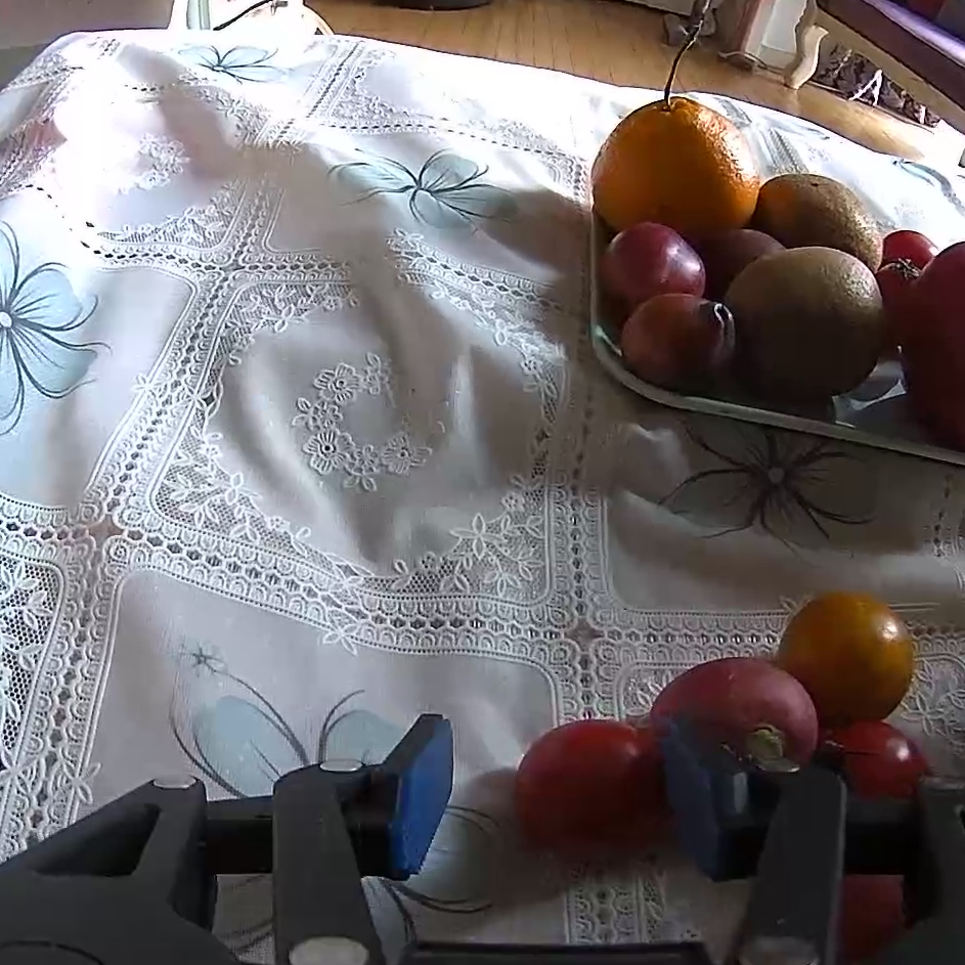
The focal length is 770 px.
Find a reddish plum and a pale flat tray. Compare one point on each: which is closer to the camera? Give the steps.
Reddish plum: pixel (735, 711), depth ~ 17.0 cm
Pale flat tray: pixel (755, 414), depth ~ 23.6 cm
Compare the depths: 17.0 < 23.6
Closer: reddish plum
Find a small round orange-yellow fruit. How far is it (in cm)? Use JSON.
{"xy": [847, 655], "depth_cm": 19.0}
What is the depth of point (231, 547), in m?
0.186
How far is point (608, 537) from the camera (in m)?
0.232
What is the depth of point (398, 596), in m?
0.208
